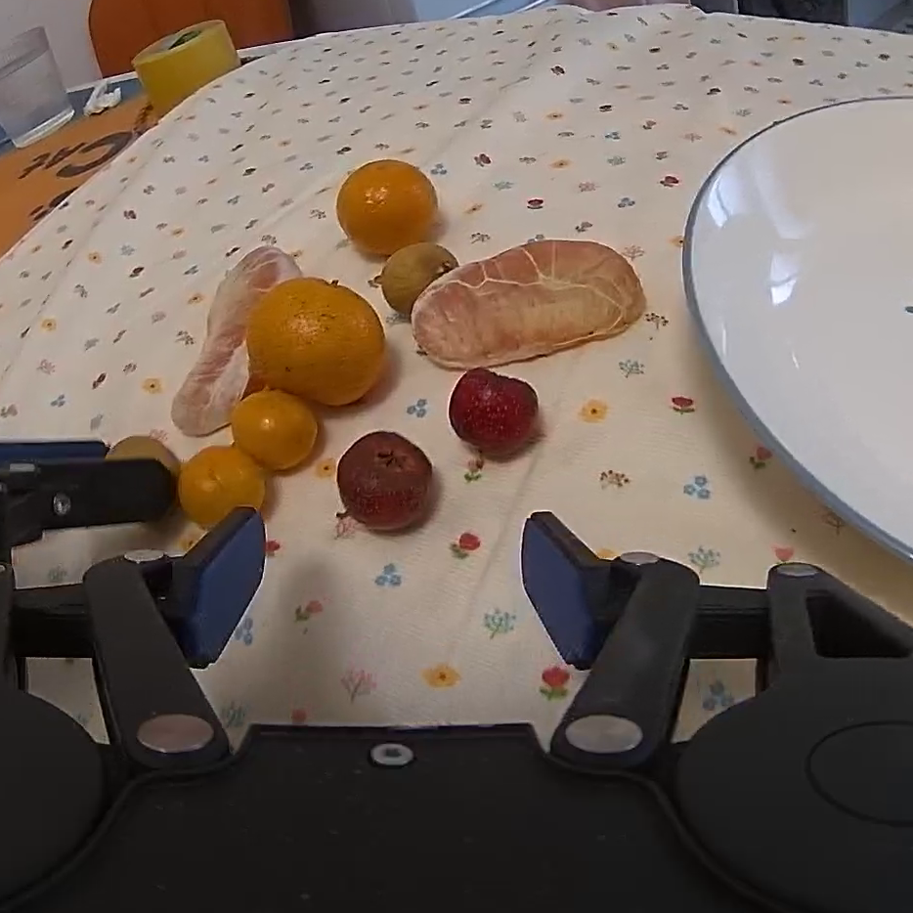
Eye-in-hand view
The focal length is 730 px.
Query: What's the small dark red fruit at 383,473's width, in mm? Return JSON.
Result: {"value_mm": 24}
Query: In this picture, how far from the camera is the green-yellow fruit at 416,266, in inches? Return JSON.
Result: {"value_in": 9.6}
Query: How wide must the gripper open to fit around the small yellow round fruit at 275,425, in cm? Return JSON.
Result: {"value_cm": 2.6}
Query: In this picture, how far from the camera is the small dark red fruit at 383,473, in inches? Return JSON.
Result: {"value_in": 7.2}
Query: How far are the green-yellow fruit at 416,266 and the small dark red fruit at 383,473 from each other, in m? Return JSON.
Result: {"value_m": 0.085}
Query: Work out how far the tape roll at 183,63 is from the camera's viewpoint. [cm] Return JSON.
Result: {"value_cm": 50.4}
